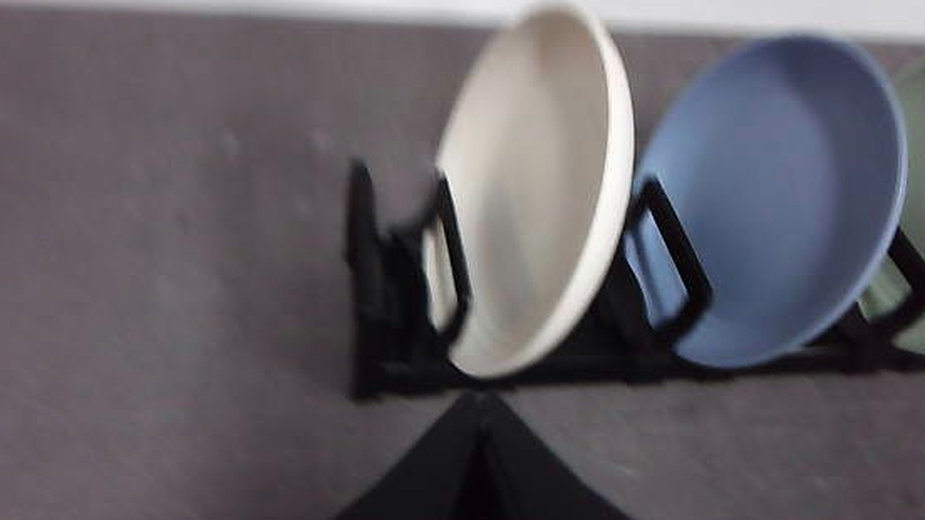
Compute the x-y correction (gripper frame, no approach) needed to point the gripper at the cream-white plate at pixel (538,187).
Right by 3.3 cm; down by 3.8 cm.
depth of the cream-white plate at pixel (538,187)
Around 42.6 cm.
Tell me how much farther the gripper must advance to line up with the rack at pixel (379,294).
Around 28.6 cm.
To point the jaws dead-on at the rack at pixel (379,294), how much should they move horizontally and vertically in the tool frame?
Left by 5.6 cm; down by 9.4 cm.
